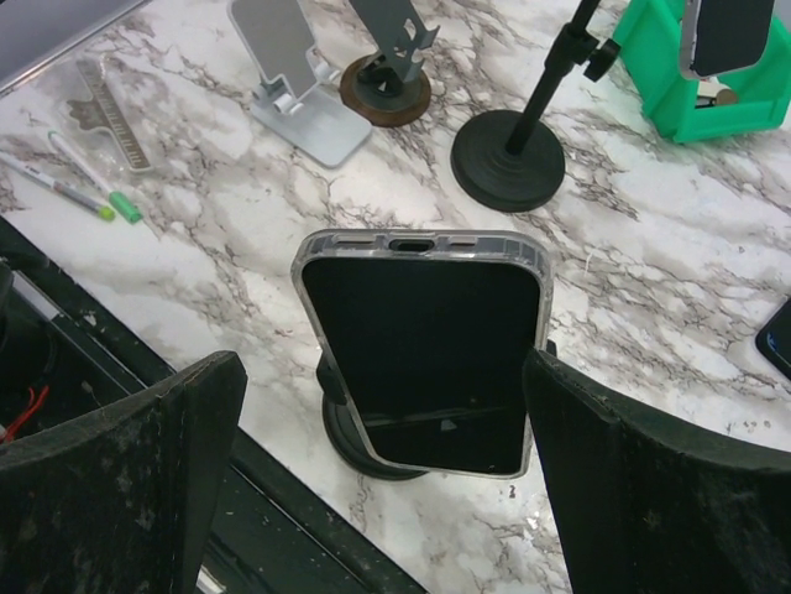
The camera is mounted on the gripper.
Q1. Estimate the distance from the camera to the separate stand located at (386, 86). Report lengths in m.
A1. 0.487 m, roughly.

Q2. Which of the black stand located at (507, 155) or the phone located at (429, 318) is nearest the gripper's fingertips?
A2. Looks like the phone.

